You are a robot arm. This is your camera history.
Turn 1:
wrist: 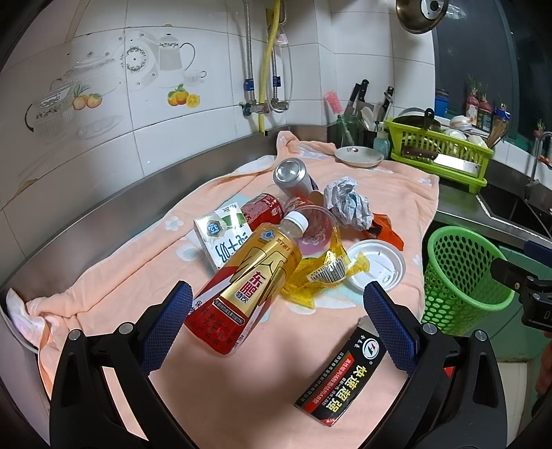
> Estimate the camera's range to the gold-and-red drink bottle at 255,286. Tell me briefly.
19.7 centimetres or so.
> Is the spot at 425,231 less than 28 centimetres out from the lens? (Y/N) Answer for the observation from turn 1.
N.
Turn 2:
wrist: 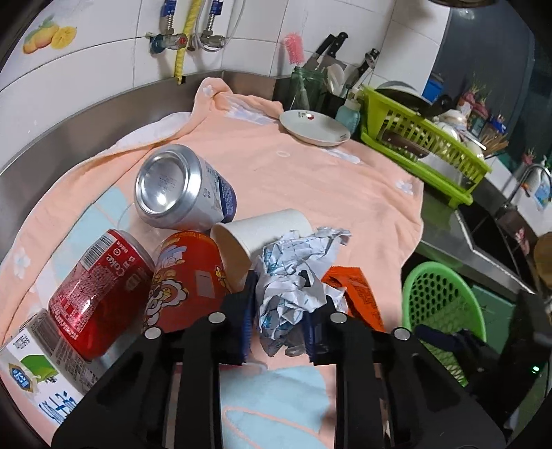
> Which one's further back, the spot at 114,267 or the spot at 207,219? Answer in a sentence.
The spot at 207,219 is the farther one.
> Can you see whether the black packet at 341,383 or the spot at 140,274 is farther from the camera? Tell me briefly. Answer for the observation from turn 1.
Probably the spot at 140,274.
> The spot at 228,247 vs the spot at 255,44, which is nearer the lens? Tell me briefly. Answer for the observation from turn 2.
Looks like the spot at 228,247.
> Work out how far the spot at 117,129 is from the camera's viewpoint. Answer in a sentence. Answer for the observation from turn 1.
It's 29.8 centimetres away.
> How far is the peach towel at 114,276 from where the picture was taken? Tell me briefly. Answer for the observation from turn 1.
Maybe 28.2 centimetres.
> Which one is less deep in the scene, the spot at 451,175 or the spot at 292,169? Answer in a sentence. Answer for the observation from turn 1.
It's the spot at 292,169.
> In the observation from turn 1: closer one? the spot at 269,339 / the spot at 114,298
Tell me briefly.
The spot at 269,339, by the look of it.
